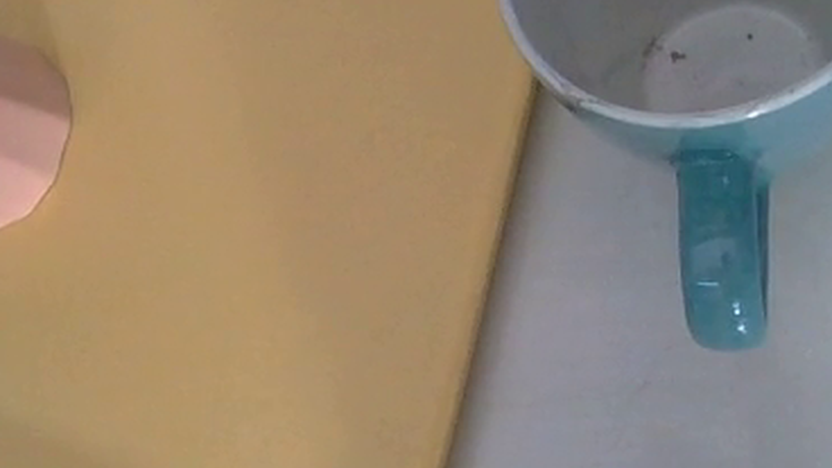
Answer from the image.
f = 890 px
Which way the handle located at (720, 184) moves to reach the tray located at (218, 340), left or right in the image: left.
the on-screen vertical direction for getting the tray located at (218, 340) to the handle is up
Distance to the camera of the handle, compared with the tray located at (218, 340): closer.
